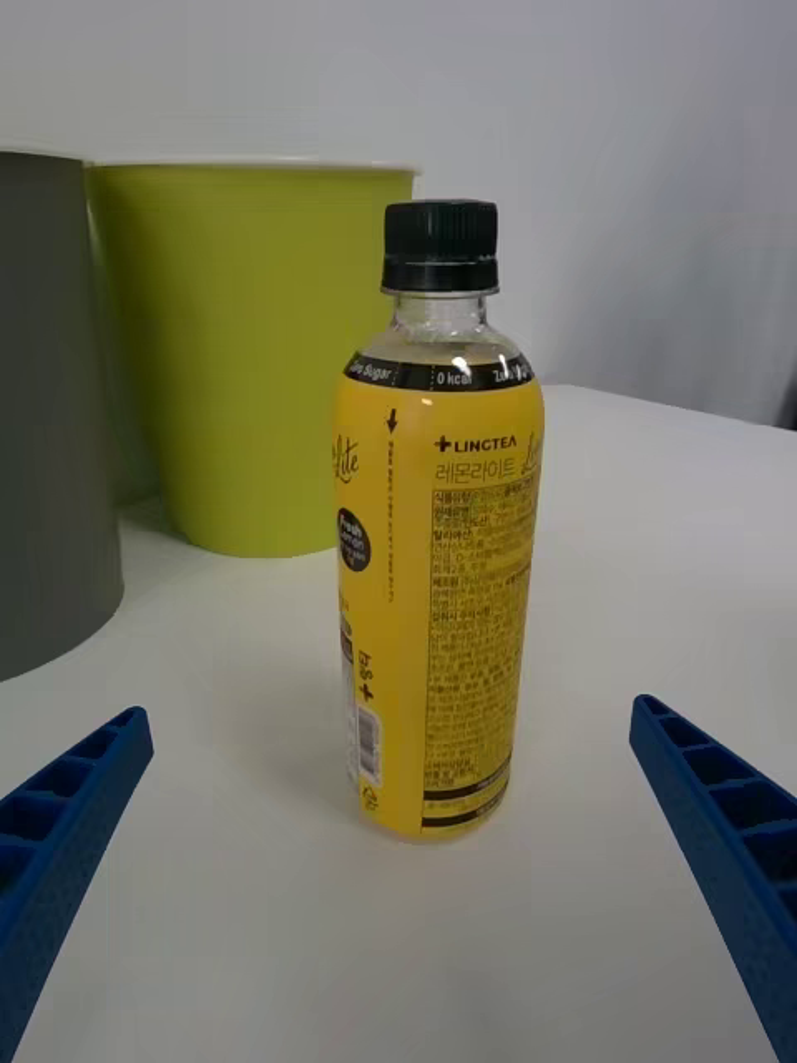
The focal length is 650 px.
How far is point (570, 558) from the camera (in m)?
0.420
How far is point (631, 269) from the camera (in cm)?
80.9
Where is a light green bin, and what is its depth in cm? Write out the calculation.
Location: (249, 342)
Opposite edges: (254, 166), (254, 557)
Apparent span = 557 - 166 = 391 px
True span ~ 22.4 cm
Distance from the camera = focal length * true span / apparent span = 650 * 22.4 / 391 = 37.2 cm
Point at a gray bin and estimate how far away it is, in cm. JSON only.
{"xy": [42, 414], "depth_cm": 28.4}
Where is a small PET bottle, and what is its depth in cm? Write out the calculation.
Location: (435, 547)
Opposite edges: (336, 520), (535, 520)
Apparent span = 535 - 336 = 199 px
True span ~ 5.9 cm
Distance from the camera = focal length * true span / apparent span = 650 * 5.9 / 199 = 19.3 cm
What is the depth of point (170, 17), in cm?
42.8
